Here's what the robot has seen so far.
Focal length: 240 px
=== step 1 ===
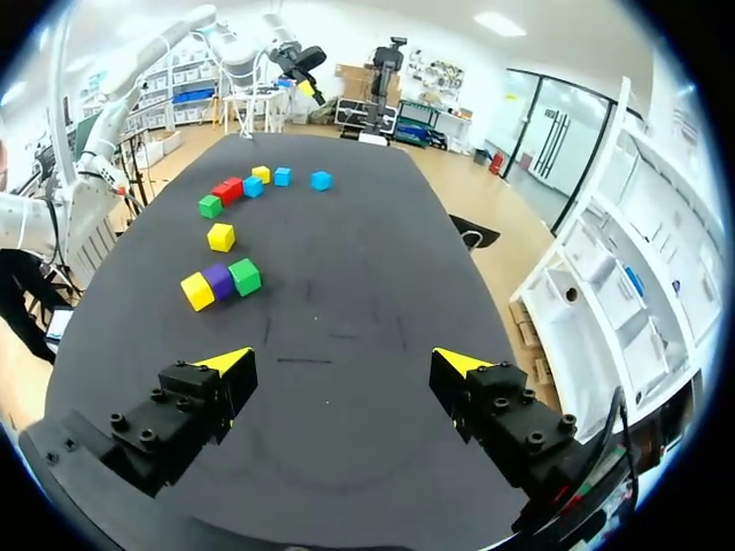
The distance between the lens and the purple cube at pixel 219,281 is 10.1 in.
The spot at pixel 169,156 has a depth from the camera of 88.3 in.
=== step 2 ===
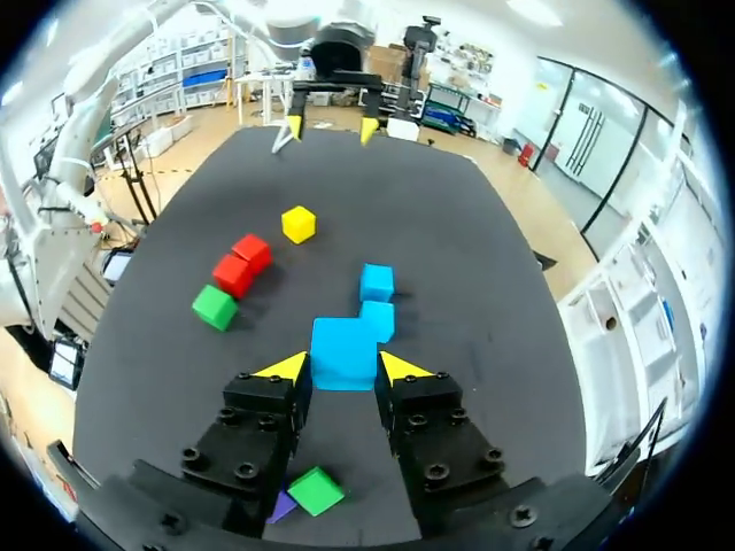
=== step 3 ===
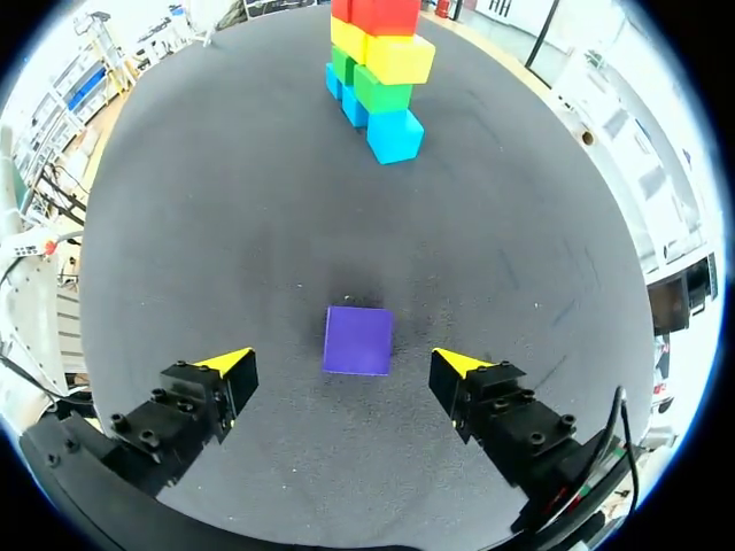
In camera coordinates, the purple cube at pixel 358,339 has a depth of 4.0 in.
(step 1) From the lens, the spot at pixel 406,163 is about 28.5 in away.
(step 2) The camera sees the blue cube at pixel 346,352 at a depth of 4.0 in.
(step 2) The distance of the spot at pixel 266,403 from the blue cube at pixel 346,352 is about 1.8 in.
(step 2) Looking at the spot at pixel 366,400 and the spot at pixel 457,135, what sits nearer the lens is the spot at pixel 366,400.
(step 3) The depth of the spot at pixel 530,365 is 4.9 in.
